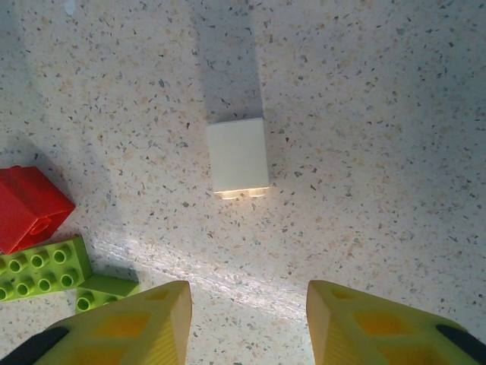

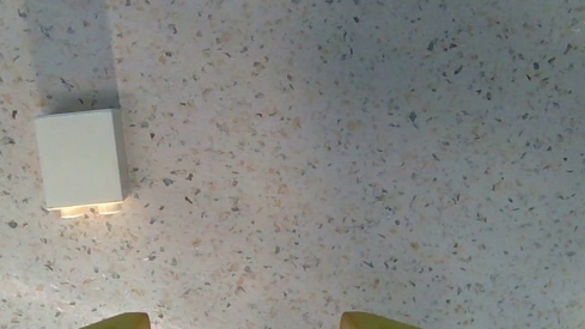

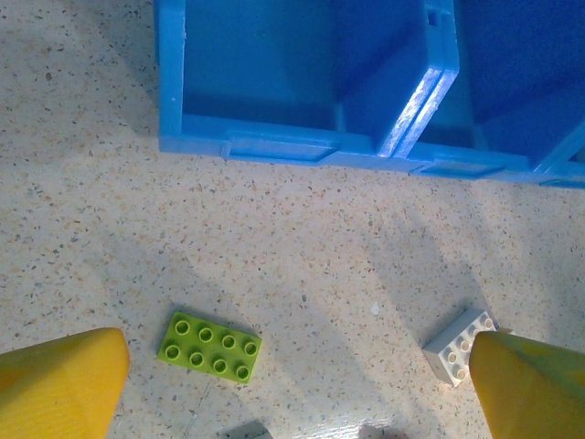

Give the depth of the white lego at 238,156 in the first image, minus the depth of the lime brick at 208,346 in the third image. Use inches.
-2.8 inches.
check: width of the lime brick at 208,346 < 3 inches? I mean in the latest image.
Yes.
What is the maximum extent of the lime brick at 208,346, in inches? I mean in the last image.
Roughly 2.5 inches.
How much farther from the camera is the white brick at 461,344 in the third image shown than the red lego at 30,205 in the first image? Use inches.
4.8 inches.
